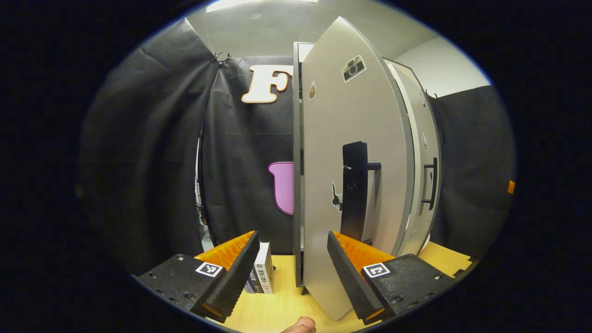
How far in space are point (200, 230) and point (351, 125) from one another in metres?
0.776

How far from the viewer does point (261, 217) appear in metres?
0.675

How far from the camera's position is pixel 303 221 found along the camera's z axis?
0.332m

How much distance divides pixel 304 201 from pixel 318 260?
157mm

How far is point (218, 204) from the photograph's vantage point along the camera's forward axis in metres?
0.613

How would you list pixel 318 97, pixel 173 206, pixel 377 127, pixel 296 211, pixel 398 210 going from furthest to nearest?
pixel 173 206
pixel 296 211
pixel 318 97
pixel 377 127
pixel 398 210

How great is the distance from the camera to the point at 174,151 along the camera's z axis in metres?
0.447

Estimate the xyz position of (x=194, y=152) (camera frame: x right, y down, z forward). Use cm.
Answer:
(-44.9, -7.9, 54.9)

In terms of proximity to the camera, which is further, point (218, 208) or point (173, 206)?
point (218, 208)

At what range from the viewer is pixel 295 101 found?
0.325m

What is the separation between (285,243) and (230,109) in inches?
33.17

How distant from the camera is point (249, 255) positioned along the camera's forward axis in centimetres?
10.1

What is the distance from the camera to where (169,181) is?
0.428m

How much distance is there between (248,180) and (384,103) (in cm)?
63.9

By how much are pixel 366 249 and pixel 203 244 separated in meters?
0.872

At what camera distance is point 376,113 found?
0.133 m

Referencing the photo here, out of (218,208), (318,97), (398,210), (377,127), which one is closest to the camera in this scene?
(398,210)

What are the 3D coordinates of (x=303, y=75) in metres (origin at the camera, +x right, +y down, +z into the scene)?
(0.023, -0.280, 0.318)

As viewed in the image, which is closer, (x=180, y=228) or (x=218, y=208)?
(x=180, y=228)

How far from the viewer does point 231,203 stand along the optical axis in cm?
64.7

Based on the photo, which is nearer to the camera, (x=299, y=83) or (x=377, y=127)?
(x=377, y=127)

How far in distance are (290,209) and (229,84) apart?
810 mm

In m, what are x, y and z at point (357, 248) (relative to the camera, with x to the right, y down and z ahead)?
(0.052, 0.075, 0.098)
